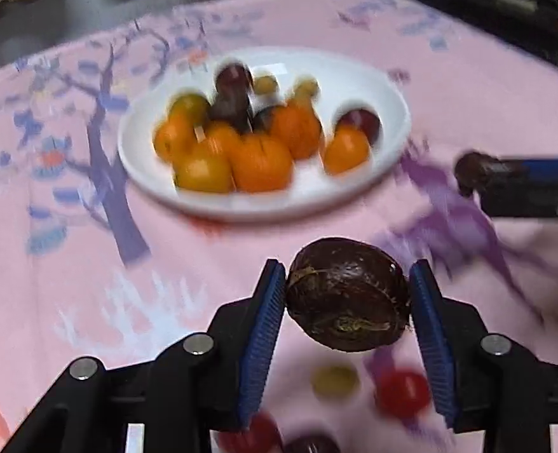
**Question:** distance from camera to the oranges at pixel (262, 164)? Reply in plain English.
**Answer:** The range from the camera to the oranges at pixel (262, 164) is 263 millimeters.

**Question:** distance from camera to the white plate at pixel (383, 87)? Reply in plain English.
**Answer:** The range from the camera to the white plate at pixel (383, 87) is 346 millimeters.

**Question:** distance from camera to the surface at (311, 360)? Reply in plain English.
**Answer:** The range from the camera to the surface at (311, 360) is 205 millimeters.

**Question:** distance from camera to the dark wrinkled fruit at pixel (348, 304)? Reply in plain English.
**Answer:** The range from the camera to the dark wrinkled fruit at pixel (348, 304) is 109 millimeters.

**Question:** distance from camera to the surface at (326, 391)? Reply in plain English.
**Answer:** The range from the camera to the surface at (326, 391) is 181 millimeters.

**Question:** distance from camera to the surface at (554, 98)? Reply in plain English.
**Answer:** The range from the camera to the surface at (554, 98) is 362 millimeters.

